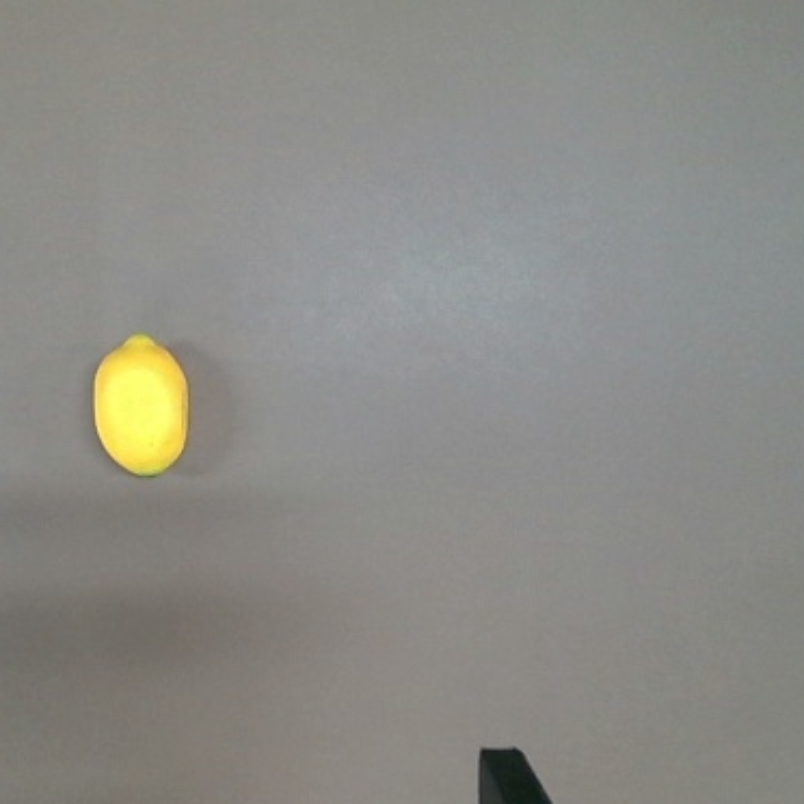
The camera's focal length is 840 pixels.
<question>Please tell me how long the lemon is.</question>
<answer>9.0 cm.</answer>
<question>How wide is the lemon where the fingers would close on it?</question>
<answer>5.8 cm.</answer>
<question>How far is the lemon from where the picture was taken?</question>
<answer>52.0 cm.</answer>
